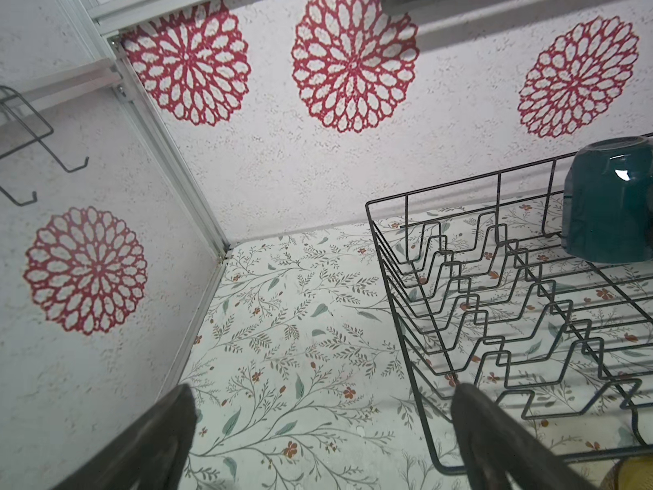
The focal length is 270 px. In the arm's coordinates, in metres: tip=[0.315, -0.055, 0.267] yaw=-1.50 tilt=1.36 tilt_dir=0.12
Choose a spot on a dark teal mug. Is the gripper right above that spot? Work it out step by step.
Dark teal mug: at (607, 212)
Where the gripper would land: below the picture
Gap right in the picture ≈ 0.272 m
Gap up in the picture ≈ 0.201 m
Picture right, in the arm's axes = (cos(yaw), sin(yaw)) = (cos(-1.50), sin(-1.50)) = (0.071, -0.997)
Picture up, in the arm's axes = (-sin(yaw), cos(yaw)) = (0.997, 0.071)
Move = gap right × picture right + gap up × picture up = 0.272 × (0.071, -0.997) + 0.201 × (0.997, 0.071) = (0.220, -0.257) m
Goal = tip + move = (0.315, -0.055) + (0.220, -0.257) = (0.535, -0.312) m
Length of the move = √(0.220² + (-0.257)²) = 0.338 m
Lined up (within 0.02 m)? 0.338 ≥ 0.02, so no
